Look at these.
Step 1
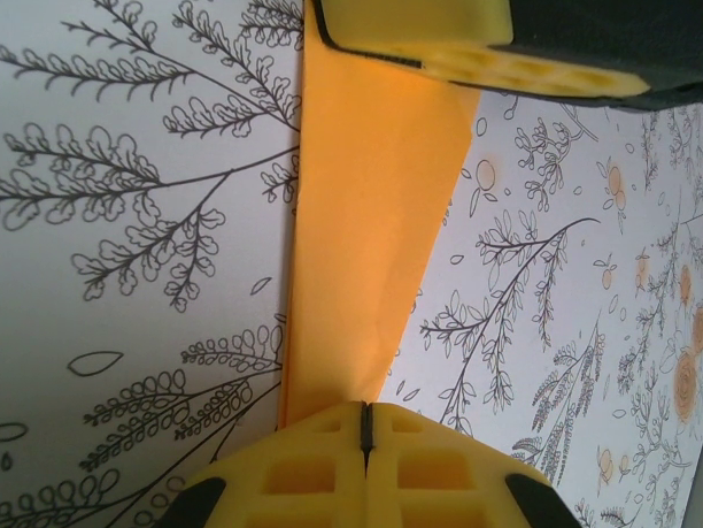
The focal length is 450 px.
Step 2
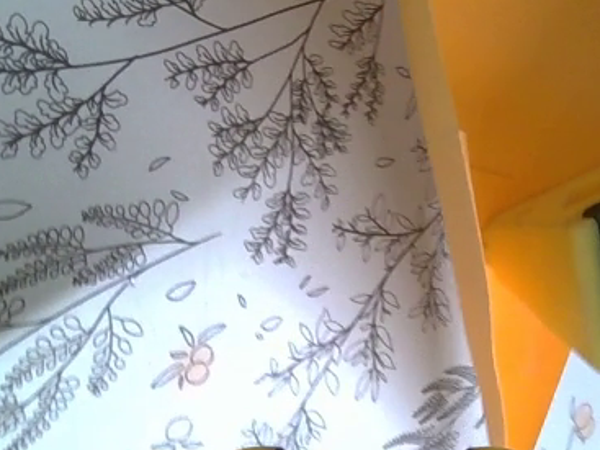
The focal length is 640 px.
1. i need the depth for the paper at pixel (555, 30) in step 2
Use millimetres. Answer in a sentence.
Its depth is about 132 mm.
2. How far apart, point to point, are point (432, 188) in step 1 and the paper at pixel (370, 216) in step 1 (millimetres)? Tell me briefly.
About 23 mm apart.
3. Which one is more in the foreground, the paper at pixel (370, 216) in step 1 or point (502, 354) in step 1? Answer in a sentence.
The paper at pixel (370, 216) in step 1 is nearer.
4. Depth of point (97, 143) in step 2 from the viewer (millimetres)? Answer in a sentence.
It's roughly 130 mm from the lens.
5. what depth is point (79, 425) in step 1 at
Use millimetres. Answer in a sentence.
I'd estimate 66 mm.
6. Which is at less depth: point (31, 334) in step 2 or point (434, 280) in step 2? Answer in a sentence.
Point (31, 334) in step 2 is closer to the camera.
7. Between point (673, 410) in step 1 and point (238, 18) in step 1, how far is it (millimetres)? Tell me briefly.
Roughly 273 mm in a straight line.
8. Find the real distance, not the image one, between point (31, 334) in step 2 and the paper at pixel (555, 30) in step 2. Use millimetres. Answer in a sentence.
It's about 122 mm.
